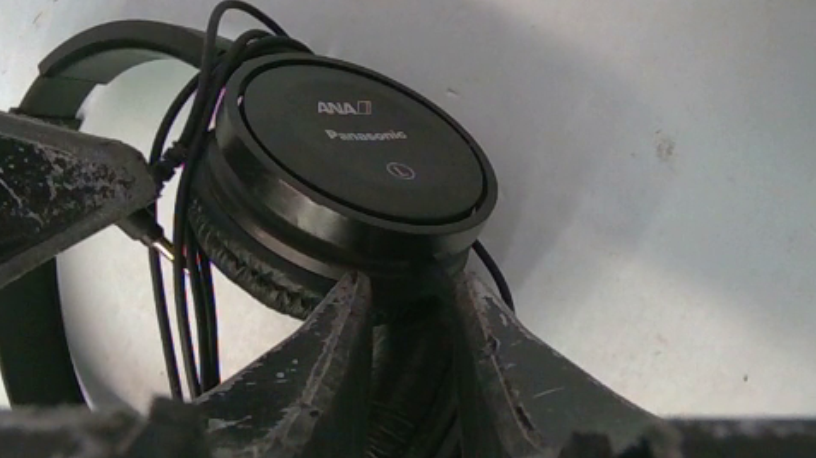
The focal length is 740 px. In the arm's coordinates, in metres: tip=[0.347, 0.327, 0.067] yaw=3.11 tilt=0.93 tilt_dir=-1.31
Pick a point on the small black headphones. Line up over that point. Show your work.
Small black headphones: at (334, 183)
Where the gripper would land: (414, 287)
Gap right in the image ≈ -0.015 m
Gap up in the image ≈ 0.022 m
Image right, in the arm's axes = (cos(yaw), sin(yaw)) = (cos(3.11), sin(3.11)) = (-1.000, 0.032)
Image up, in the arm's axes = (-sin(yaw), cos(yaw)) = (-0.032, -1.000)
Move = gap right * image right + gap up * image up = -0.015 * (-1.000, 0.032) + 0.022 * (-0.032, -1.000) = (0.014, -0.022) m
New position = tip + move = (0.347, 0.327) + (0.014, -0.022) = (0.361, 0.305) m
Length of the move = sqrt(0.014^2 + (-0.022)^2) = 0.026 m
Lined up to begin with (within 0.02 m)? 0.026 >= 0.02, so no
